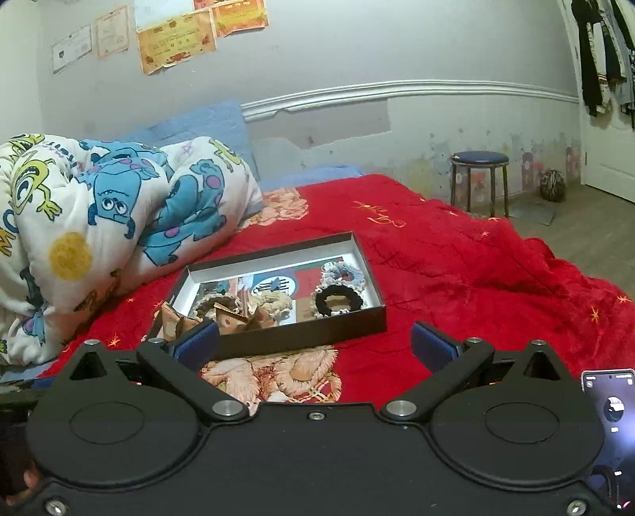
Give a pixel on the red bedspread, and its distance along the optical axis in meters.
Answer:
[456,270], 0.415 meters

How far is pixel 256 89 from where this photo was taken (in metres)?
1.237

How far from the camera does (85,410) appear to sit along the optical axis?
4.3 centimetres

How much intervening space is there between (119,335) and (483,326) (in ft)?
1.794

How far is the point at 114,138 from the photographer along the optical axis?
1157 mm

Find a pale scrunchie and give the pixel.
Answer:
(343, 273)

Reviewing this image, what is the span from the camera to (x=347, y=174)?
1.111 meters

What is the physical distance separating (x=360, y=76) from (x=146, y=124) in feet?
3.583

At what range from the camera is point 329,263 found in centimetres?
50.5

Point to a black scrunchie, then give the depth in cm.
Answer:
(337, 298), 40.7 cm

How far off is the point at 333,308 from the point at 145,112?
1364 mm

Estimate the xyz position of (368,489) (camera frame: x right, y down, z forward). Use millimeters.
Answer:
(8, 38, 35)

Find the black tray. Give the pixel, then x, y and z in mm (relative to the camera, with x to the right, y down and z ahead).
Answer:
(277, 337), at (-45, 104, 337)

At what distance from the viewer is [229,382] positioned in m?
0.316

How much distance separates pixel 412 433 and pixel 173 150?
2.910 ft

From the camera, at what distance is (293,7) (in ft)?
3.588

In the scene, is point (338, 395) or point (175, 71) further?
point (175, 71)

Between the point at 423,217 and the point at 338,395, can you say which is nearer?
the point at 338,395

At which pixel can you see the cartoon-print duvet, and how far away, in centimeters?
(118, 214), 48.3 centimeters

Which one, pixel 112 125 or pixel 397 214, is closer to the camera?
pixel 397 214

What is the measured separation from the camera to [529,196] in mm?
1788

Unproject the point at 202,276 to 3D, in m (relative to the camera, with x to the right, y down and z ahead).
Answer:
(-0.216, 0.051, 0.534)
